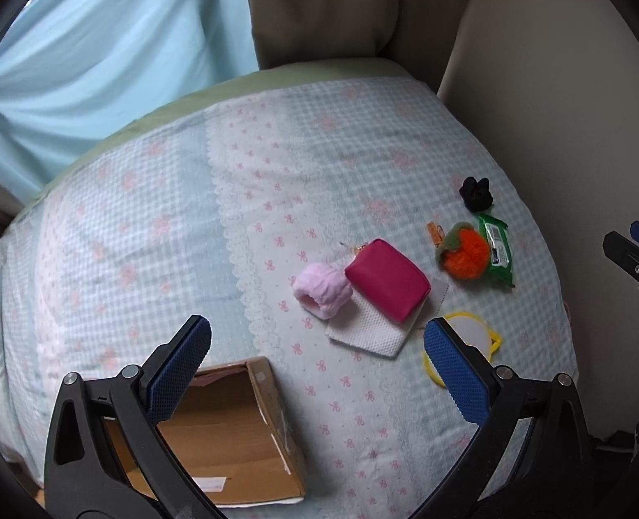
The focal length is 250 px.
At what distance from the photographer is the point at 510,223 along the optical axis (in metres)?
0.369

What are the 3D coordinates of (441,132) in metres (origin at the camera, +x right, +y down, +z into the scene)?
(0.255, -0.261, 0.435)

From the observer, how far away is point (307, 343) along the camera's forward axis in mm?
326

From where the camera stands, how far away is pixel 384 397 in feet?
0.978

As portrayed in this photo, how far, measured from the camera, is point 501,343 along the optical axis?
0.307 metres

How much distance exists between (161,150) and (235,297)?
36.3 centimetres

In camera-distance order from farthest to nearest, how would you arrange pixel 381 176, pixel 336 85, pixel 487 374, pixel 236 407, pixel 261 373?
pixel 336 85
pixel 381 176
pixel 236 407
pixel 261 373
pixel 487 374

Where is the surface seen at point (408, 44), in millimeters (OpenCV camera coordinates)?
(257, -608, 492)

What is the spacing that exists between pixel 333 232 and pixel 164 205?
303 millimetres

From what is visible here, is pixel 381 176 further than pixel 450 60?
No

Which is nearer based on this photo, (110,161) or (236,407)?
(236,407)

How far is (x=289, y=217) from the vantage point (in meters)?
0.374

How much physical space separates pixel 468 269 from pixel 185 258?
0.416 metres

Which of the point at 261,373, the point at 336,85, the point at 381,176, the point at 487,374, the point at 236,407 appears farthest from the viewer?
the point at 336,85

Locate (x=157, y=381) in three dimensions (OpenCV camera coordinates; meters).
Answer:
(-0.055, 0.043, 0.066)

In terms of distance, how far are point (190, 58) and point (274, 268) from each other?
764 mm

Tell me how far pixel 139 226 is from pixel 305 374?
1.243ft

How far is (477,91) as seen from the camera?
0.490m

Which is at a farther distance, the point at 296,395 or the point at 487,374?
the point at 296,395

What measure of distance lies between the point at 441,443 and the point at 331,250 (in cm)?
34.3

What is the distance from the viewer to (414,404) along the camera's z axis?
0.292m

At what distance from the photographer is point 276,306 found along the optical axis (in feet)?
1.118

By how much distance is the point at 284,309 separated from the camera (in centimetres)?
33.9
